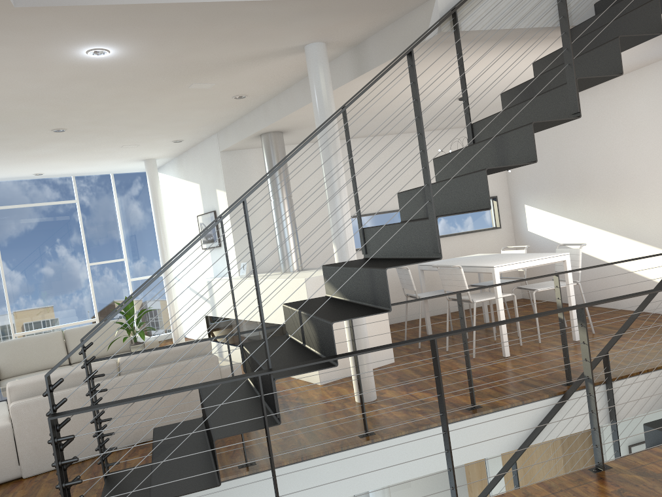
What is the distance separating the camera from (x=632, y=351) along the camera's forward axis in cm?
417

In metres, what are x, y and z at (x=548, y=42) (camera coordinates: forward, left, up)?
(3.88, -1.44, 1.36)

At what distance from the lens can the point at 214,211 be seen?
660 cm

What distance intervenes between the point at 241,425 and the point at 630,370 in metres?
2.79

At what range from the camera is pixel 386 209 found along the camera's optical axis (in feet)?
22.4

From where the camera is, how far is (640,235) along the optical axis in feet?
17.7

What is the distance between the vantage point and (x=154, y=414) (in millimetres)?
3755

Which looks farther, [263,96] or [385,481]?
[263,96]

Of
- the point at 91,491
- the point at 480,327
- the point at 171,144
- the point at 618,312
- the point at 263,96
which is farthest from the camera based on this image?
the point at 171,144

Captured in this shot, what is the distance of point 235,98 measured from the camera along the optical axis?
4930 mm

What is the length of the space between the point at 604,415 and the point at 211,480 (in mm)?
2638

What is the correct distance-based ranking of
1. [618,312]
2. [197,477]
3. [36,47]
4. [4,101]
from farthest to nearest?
[618,312] > [4,101] > [36,47] > [197,477]

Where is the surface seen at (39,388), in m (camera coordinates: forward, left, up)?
(3.49, 1.76, -0.85)

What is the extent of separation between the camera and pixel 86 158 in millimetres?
6617

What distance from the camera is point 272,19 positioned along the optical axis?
3328mm

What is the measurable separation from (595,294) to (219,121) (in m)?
4.24

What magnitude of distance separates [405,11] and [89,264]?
5.89 meters

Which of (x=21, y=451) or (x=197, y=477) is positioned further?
(x=21, y=451)

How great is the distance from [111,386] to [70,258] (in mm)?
4631

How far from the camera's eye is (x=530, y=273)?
7079mm

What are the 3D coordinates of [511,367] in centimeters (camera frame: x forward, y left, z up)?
(422, -132, -87)

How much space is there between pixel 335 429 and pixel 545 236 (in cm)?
426
